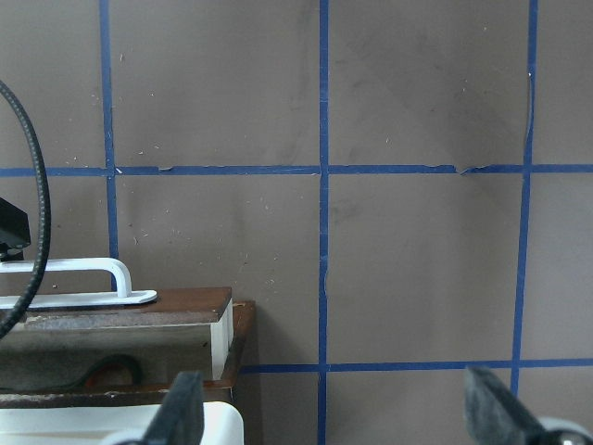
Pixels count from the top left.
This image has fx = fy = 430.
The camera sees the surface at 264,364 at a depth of 524mm.
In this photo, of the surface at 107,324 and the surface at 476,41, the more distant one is the surface at 476,41.
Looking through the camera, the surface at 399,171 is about 503mm away.
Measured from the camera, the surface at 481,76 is 493mm away.
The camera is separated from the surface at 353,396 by 530mm.
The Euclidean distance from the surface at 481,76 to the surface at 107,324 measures 470mm.
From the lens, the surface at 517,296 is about 521mm away.
